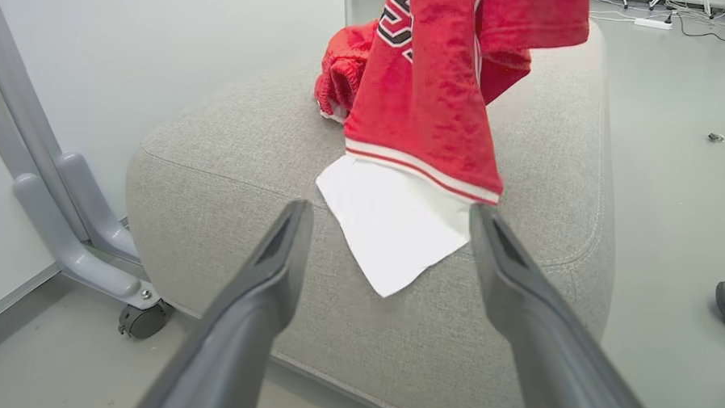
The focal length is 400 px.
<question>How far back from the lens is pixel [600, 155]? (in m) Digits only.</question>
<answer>0.44</answer>
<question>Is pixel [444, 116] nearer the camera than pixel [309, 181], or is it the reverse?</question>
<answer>pixel [444, 116]</answer>
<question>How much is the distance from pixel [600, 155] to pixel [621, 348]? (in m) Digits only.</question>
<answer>0.37</answer>
